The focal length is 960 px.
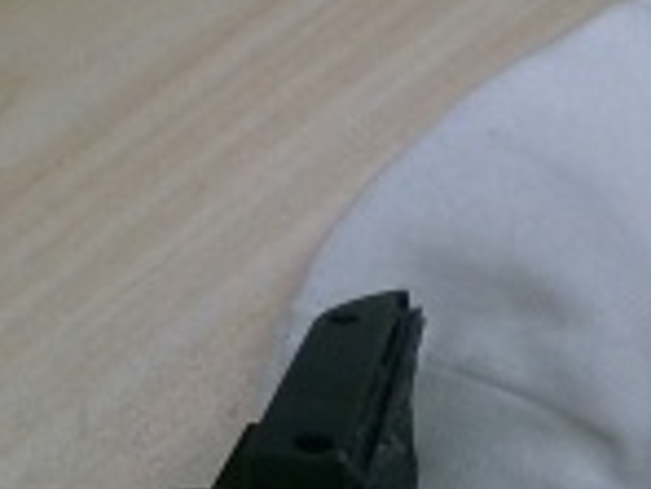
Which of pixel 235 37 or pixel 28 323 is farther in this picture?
pixel 235 37

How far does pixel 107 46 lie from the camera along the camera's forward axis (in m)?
0.15

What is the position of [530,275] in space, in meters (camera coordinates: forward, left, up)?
(0.102, -0.022, -0.003)

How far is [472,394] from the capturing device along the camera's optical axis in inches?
3.83

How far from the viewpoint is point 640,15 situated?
0.439 ft

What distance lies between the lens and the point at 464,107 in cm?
12.2

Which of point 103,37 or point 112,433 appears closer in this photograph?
point 112,433

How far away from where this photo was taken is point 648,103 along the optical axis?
0.12 metres

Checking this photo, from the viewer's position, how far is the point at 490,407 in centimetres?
9.6

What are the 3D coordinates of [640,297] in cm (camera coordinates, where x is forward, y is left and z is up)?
(9.9, -3.4, -0.6)

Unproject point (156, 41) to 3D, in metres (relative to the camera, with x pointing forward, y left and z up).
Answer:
(0.151, 0.024, 0.030)

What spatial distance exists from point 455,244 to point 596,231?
1.6 cm

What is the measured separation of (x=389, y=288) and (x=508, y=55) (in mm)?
57

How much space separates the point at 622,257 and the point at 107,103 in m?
0.08

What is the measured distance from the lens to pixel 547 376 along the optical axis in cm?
9.6

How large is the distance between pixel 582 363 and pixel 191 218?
61 millimetres

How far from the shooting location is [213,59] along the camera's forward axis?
149 millimetres

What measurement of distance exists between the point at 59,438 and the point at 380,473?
0.06 meters

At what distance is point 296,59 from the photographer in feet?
0.48
